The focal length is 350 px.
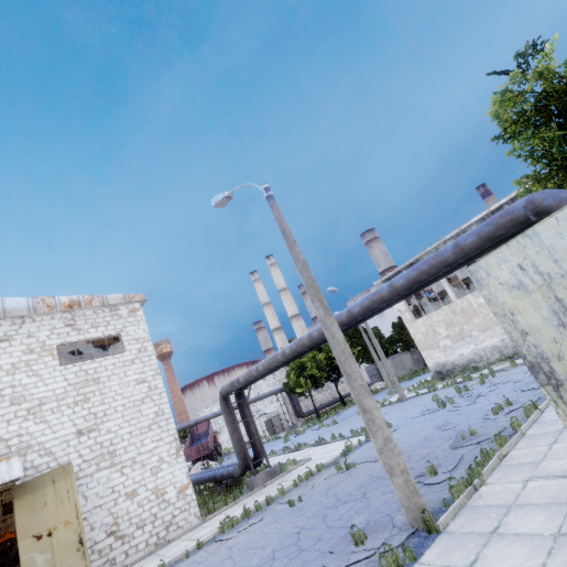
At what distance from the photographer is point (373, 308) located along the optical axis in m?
11.6

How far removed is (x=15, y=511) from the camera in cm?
1231

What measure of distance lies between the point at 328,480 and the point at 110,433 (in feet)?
31.3

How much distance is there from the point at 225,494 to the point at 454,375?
2037 centimetres

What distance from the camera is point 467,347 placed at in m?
28.4

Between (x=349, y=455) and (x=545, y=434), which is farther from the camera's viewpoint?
(x=349, y=455)

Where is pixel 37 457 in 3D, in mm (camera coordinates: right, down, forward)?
(-9694, 6853, 13452)

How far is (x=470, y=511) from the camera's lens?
7.29m

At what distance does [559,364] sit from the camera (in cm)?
432

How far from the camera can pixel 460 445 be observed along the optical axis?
11.7 meters

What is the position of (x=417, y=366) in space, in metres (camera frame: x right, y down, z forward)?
(19.55, 12.12, 52.88)

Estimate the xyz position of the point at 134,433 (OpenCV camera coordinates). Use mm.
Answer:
(-6818, 6835, 15805)

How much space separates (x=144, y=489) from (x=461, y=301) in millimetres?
25161

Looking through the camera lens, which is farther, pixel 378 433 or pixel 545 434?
pixel 545 434

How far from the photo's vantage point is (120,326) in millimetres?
17736

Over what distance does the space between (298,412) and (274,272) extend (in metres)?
35.7

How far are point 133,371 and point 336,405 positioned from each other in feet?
117

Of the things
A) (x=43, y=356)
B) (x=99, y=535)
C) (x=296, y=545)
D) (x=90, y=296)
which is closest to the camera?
(x=296, y=545)

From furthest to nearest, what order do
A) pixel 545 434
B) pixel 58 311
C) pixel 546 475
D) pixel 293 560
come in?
pixel 58 311 → pixel 545 434 → pixel 293 560 → pixel 546 475

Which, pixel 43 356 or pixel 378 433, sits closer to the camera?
pixel 378 433

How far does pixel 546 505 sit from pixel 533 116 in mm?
9178

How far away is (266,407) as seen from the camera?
50328mm

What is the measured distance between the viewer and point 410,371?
5356 centimetres
